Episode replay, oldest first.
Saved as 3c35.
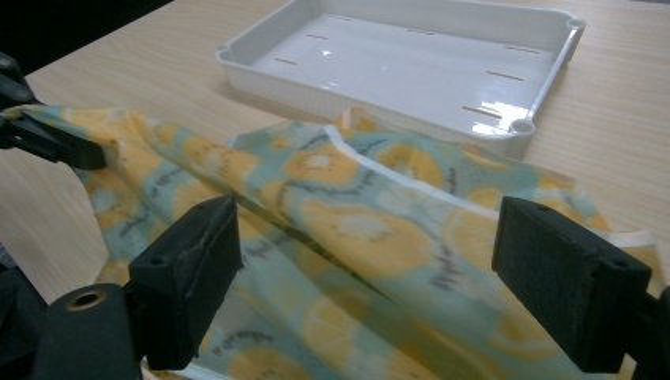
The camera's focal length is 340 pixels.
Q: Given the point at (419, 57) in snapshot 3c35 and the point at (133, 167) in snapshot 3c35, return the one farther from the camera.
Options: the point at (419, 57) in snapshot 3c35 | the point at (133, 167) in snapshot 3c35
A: the point at (419, 57) in snapshot 3c35
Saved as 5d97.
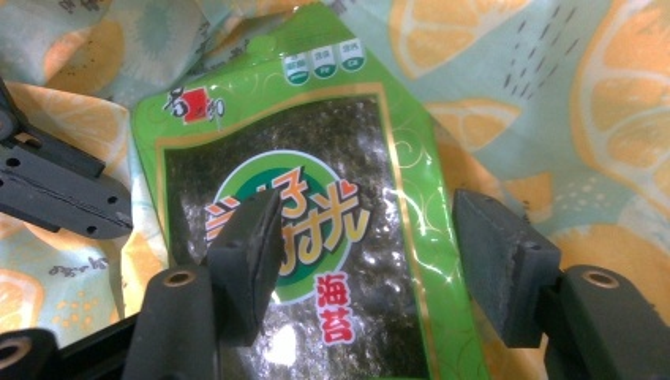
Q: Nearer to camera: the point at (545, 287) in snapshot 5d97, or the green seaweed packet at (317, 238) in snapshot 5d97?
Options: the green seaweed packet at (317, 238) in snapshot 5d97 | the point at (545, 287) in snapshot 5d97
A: the point at (545, 287) in snapshot 5d97
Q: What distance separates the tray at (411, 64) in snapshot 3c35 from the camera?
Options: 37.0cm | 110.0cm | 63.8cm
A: 37.0cm
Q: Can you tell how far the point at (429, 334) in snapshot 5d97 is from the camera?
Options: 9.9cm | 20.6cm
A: 9.9cm
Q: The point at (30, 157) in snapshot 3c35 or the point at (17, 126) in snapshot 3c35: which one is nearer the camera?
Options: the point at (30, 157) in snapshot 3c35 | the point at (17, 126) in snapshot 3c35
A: the point at (17, 126) in snapshot 3c35
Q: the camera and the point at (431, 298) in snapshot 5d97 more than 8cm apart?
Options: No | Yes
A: Yes
